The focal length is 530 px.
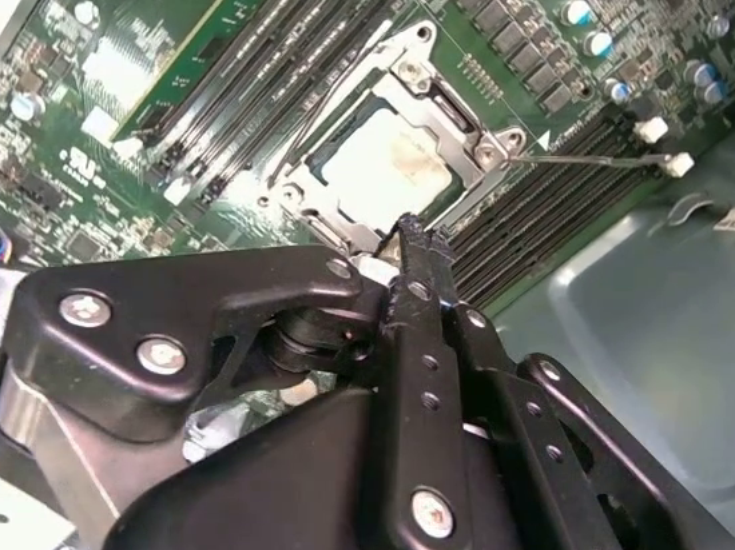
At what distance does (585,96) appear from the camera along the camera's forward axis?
211 mm

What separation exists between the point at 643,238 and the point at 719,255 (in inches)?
1.52

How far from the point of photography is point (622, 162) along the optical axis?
22.1 cm

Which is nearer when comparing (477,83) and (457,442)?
(457,442)

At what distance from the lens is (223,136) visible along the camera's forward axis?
21.5 centimetres

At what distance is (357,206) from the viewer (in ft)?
0.738

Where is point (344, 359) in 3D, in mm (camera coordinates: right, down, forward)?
(-5, 18, 113)

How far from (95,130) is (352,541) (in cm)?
20.9

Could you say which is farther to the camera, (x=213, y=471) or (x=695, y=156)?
(x=695, y=156)

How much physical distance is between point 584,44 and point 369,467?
0.633ft

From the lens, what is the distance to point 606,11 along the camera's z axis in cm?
19.7

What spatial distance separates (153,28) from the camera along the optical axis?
19.9 cm

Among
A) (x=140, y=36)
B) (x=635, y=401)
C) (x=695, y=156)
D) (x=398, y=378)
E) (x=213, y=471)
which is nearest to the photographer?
(x=213, y=471)

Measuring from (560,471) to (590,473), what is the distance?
0.027 m

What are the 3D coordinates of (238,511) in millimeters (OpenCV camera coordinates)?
(-14, 26, 58)

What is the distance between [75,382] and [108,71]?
0.180 m

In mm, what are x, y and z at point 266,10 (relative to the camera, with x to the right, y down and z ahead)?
(-36, -96, 193)

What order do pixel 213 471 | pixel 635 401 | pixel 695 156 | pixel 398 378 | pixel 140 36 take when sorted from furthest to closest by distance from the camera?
pixel 695 156, pixel 140 36, pixel 635 401, pixel 398 378, pixel 213 471

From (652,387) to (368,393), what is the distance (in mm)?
130

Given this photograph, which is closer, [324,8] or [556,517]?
[556,517]

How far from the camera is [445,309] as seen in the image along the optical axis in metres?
0.132

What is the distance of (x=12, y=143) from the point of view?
8.61 inches

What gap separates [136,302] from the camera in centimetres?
7.6
